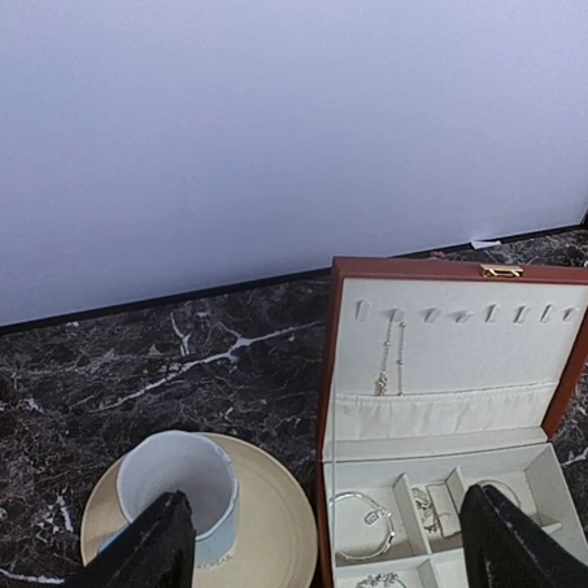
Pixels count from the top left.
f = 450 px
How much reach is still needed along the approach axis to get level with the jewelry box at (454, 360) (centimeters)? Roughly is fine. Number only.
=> 22
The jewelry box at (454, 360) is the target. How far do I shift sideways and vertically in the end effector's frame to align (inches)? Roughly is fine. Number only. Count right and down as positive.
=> (4, 4)
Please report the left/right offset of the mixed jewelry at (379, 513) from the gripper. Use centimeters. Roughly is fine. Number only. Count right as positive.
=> 5
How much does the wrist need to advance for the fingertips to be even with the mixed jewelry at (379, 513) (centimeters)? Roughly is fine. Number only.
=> 18
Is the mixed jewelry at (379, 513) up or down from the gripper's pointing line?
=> down
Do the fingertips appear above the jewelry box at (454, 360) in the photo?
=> no
